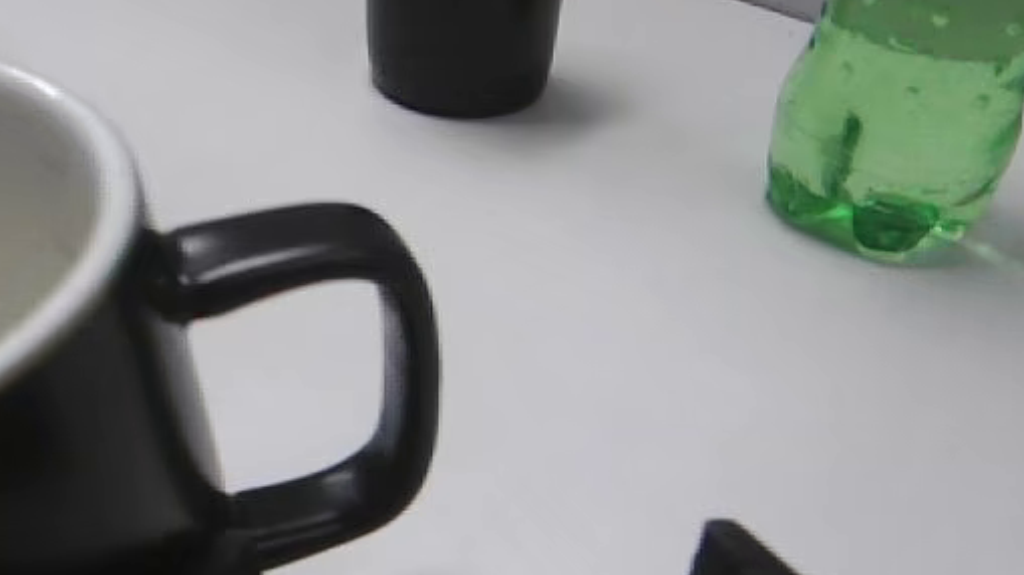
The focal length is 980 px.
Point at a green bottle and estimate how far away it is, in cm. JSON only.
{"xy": [900, 107], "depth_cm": 23.6}
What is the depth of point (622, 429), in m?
0.199
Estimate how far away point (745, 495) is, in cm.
18.8
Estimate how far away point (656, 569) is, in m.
0.172
